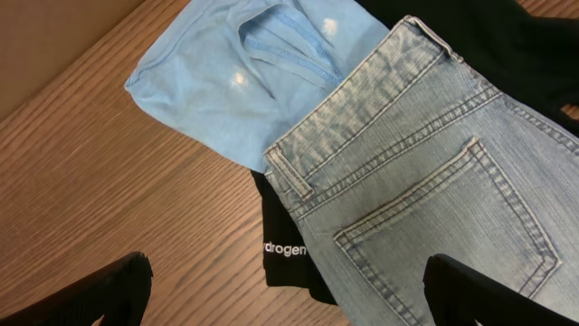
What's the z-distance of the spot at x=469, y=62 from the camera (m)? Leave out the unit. 0.243
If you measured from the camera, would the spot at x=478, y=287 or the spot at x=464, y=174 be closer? spot at x=478, y=287
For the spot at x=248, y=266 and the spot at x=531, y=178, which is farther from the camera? spot at x=248, y=266
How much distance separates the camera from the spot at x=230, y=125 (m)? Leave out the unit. 0.267
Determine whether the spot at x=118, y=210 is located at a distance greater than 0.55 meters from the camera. no
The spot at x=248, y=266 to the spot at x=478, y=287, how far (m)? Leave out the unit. 0.235
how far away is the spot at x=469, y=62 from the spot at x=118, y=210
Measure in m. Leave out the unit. 0.355
